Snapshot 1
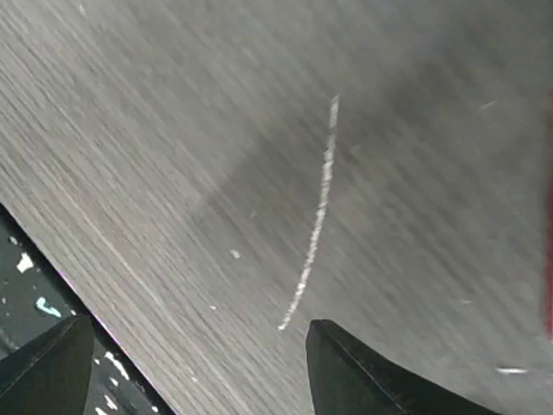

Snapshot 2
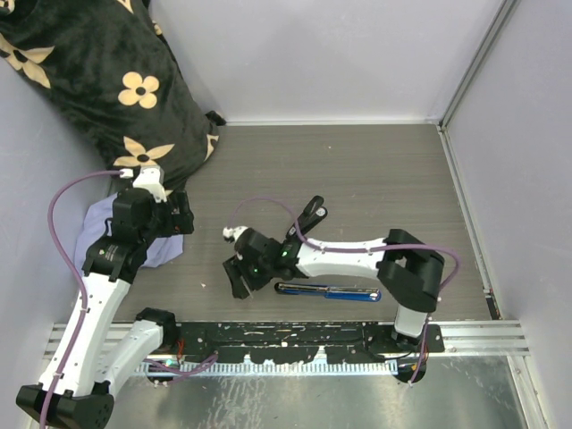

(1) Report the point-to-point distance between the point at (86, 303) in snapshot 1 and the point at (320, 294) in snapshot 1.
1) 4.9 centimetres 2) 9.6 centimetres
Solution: 2) 9.6 centimetres
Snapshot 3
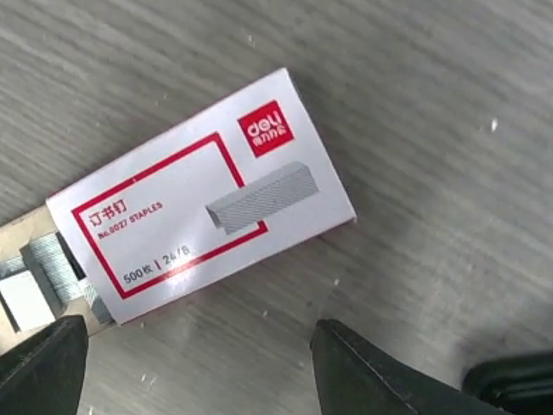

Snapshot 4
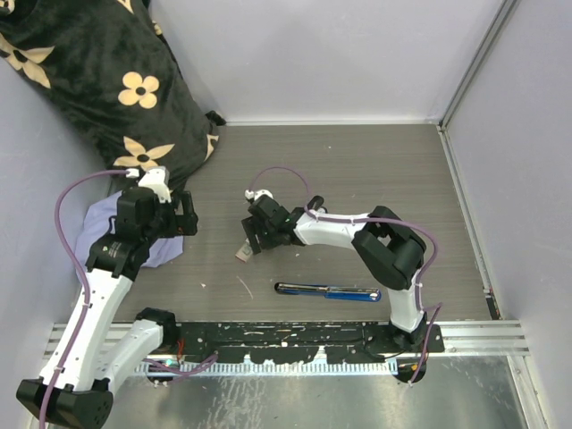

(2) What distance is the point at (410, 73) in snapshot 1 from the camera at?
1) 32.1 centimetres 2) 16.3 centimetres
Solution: 2) 16.3 centimetres
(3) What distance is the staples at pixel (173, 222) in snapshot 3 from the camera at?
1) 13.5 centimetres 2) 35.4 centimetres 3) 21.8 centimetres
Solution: 1) 13.5 centimetres
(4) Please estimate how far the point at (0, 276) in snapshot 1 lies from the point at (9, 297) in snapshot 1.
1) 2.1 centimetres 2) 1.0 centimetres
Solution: 2) 1.0 centimetres
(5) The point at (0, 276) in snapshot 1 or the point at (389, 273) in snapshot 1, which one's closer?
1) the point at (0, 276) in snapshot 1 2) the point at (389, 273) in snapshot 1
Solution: 2) the point at (389, 273) in snapshot 1
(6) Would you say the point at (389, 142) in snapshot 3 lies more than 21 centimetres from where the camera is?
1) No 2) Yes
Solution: 1) No
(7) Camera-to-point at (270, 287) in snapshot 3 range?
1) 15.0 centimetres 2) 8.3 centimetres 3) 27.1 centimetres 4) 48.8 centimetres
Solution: 1) 15.0 centimetres
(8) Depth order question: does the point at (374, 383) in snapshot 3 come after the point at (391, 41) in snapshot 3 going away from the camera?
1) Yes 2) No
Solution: 2) No
